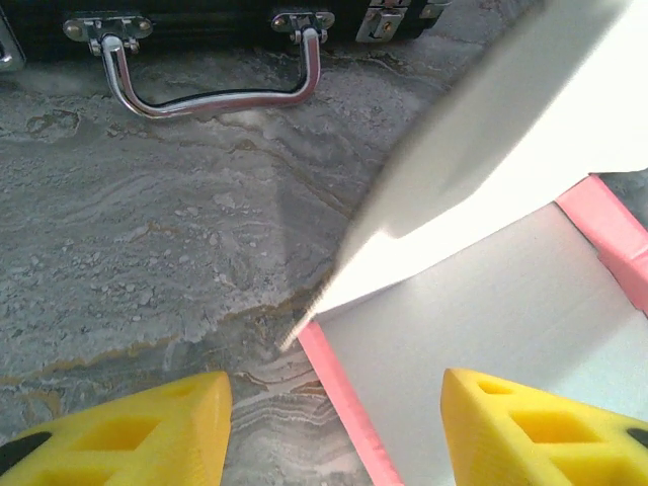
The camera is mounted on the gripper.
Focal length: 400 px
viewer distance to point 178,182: 19 cm.
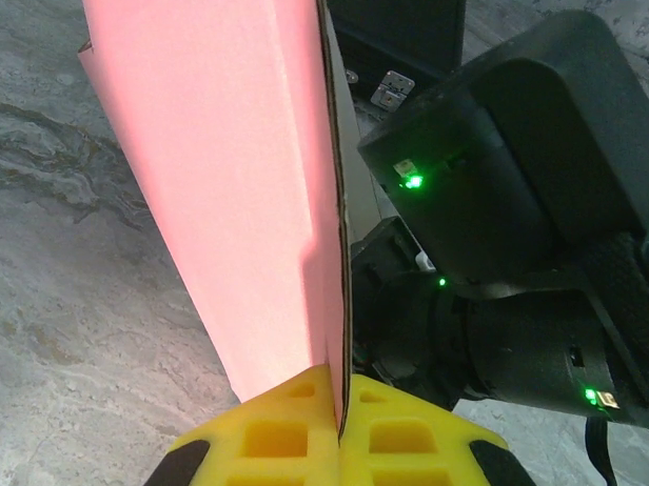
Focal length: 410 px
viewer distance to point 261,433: 7 cm.
